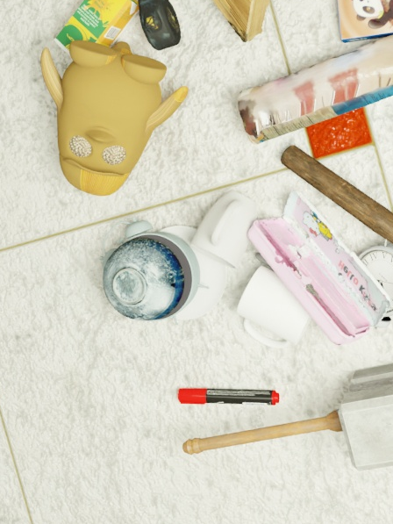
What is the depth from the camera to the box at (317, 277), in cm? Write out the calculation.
Edges: (272, 217), (366, 333)
Physical span parallel to the image plane ≈ 19.0 cm
Apparent span = √((366 − 272)² + (333 − 217)²) = 149 px
Focal length ≈ 800 px
Distance = focal length × physical span / apparent span = 800 × 19.0 / 149 = 102.0 cm
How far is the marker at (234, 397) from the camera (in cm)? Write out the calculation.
Edges: (177, 395), (279, 397)
Physical span parallel to the image plane ≈ 14.4 cm
Apparent span = √((279 − 177)² + (397 − 395)²) = 102 px
Distance = focal length × physical span / apparent span = 800 × 14.4 / 102 = 112.9 cm
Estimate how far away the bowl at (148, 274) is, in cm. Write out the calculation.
Edges: (143, 238), (143, 319)
Physical span parallel to the image plane ≈ 10.9 cm
Apparent span = 319 − 238 = 81 px
Distance = focal length × physical span / apparent span = 800 × 10.9 / 81 = 107.7 cm
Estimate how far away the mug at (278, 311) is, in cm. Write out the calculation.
Edges: (248, 280), (299, 340)
Physical span parallel to the image plane ≈ 10.6 cm
Apparent span = √((299 − 248)² + (340 − 280)²) = 79 px
Distance = focal length × physical span / apparent span = 800 × 10.6 / 79 = 107.3 cm
